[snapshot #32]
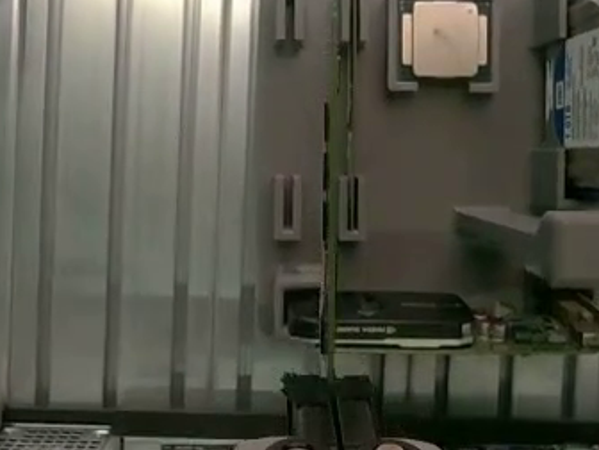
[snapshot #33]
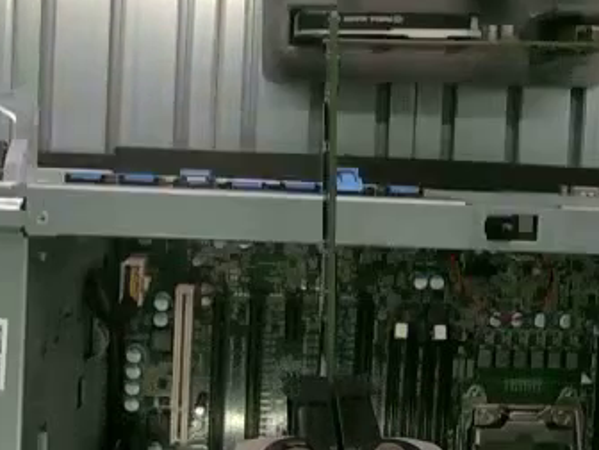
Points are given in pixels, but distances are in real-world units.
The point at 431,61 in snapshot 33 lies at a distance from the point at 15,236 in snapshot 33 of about 0.261 m.
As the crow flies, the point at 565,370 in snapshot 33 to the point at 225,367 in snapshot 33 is 0.199 m.
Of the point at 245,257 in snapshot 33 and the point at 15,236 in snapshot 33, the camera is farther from the point at 245,257 in snapshot 33.
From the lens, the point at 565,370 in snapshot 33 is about 0.418 m away.
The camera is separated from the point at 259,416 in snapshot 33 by 0.408 m.
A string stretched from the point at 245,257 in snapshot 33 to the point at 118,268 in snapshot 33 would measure 0.070 m.
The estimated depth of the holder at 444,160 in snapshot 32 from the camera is 0.413 m.
